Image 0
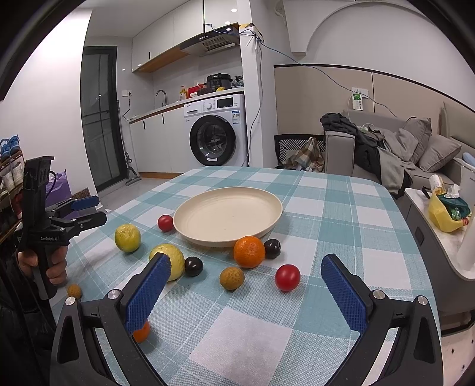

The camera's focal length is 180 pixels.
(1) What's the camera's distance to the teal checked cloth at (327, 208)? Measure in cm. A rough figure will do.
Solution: 35 centimeters
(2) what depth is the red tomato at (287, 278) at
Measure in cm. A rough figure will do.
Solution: 18 centimeters
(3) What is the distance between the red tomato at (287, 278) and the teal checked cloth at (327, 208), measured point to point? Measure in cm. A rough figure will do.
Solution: 22 centimeters
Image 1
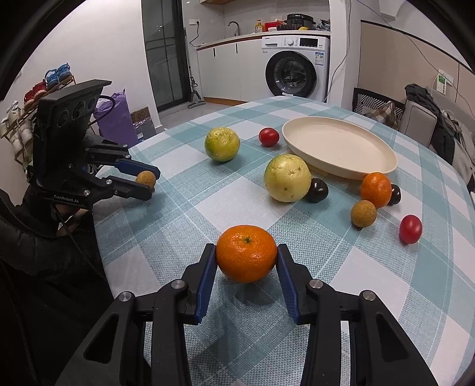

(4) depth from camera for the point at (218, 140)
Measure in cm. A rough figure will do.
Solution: 22 centimeters
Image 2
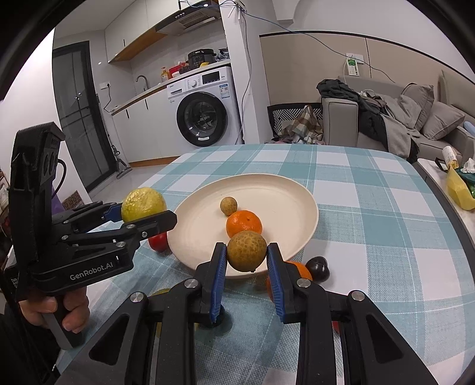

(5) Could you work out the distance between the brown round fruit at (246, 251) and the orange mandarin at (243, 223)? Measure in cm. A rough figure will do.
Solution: 9 centimeters
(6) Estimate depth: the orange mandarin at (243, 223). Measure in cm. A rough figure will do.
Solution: 20 centimeters
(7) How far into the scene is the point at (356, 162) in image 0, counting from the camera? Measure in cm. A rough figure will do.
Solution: 116 centimeters
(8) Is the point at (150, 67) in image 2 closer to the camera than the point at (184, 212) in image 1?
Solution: no
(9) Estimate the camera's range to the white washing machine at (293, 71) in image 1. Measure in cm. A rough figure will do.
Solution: 143 centimeters
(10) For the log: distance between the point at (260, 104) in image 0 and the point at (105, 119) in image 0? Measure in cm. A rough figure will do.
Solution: 220 centimeters
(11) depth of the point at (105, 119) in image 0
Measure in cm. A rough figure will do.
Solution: 183 centimeters
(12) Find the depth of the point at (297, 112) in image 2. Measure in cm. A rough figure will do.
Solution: 206 centimeters
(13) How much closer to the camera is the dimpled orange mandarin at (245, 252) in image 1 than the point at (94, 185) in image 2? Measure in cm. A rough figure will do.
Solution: 180 centimeters
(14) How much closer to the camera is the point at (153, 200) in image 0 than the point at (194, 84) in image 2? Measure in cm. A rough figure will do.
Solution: 102 centimeters
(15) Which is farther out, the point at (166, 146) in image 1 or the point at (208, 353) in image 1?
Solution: the point at (166, 146) in image 1
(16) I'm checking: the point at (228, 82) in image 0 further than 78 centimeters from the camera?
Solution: yes
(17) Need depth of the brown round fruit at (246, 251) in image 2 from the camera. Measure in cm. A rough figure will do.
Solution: 11 centimeters
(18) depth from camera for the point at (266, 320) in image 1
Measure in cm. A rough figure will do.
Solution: 11 centimeters
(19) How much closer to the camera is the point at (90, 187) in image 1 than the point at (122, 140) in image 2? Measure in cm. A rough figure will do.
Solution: 202 centimeters
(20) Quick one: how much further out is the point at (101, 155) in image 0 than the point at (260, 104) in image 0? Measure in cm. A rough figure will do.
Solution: 27 centimeters
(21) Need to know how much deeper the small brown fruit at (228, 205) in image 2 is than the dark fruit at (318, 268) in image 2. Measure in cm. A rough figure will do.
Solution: 11 centimeters
